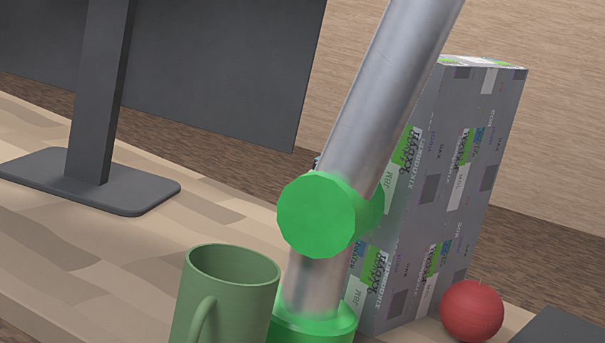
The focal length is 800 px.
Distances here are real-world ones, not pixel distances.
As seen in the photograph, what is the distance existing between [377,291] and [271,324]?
131 millimetres

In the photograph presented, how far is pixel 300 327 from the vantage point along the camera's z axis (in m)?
0.784

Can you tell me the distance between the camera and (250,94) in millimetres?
1046

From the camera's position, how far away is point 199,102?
1066mm

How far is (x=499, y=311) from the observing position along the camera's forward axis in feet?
2.929

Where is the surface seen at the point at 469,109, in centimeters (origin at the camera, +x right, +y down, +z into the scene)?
(17.9, -6.6, 85.8)

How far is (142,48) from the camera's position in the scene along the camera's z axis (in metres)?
1.070

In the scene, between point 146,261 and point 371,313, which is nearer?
point 371,313

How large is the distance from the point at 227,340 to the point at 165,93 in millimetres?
470

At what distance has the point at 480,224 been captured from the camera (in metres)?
0.987

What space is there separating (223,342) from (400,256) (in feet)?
0.793

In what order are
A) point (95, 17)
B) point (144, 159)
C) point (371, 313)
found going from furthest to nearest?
point (144, 159), point (95, 17), point (371, 313)

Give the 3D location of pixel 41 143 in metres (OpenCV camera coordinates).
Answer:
(-0.407, -0.044, 1.256)

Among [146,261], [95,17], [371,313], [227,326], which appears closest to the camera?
[227,326]

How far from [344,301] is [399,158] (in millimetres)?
176

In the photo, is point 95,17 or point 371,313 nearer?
point 371,313

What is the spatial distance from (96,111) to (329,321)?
1.527 feet

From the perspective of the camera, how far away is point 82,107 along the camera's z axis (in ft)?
3.548

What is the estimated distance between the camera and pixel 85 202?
1.049 m

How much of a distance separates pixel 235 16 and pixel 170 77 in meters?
0.123

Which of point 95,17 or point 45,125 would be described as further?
point 45,125

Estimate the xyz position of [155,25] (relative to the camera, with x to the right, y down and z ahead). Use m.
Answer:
(-0.194, -0.192, 1.058)

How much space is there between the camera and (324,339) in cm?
78.6
